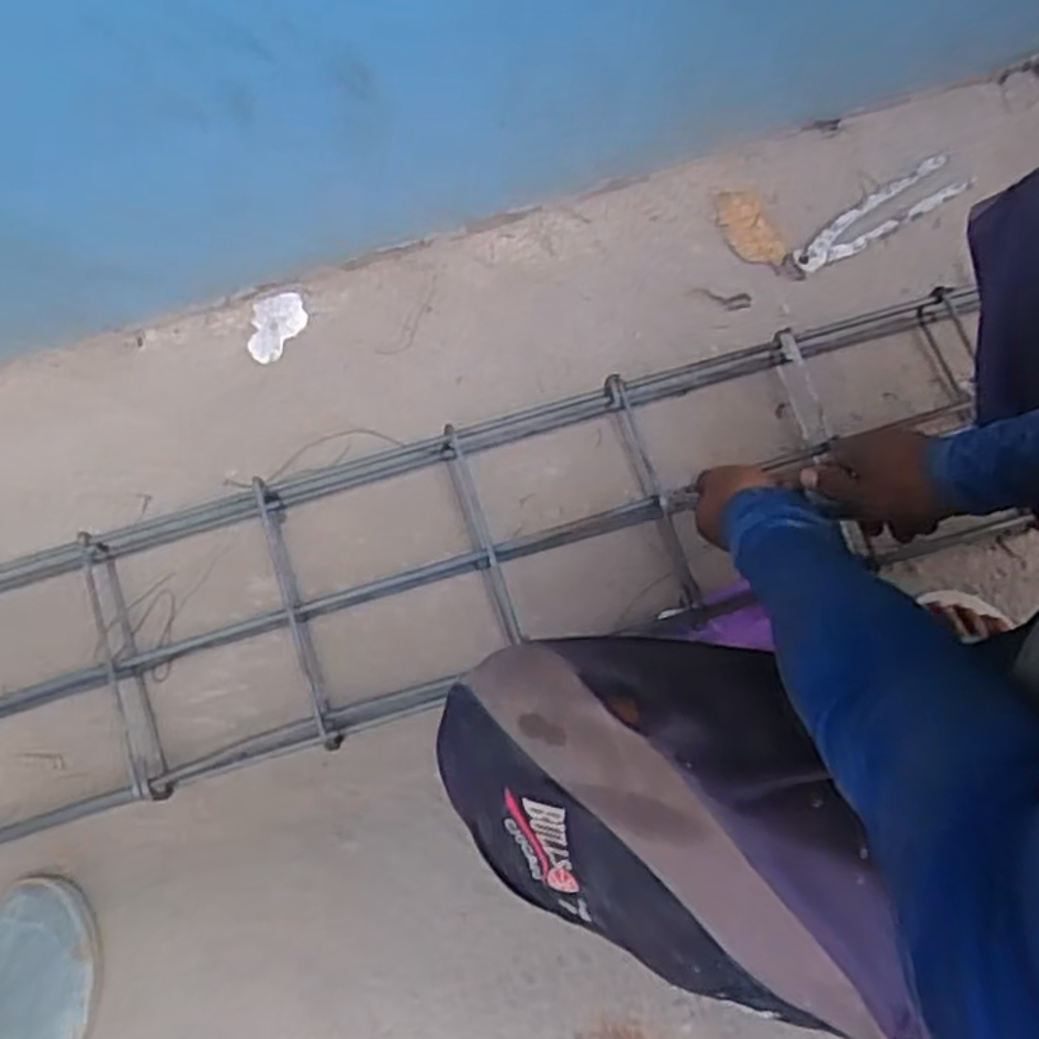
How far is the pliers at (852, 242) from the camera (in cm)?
94.7
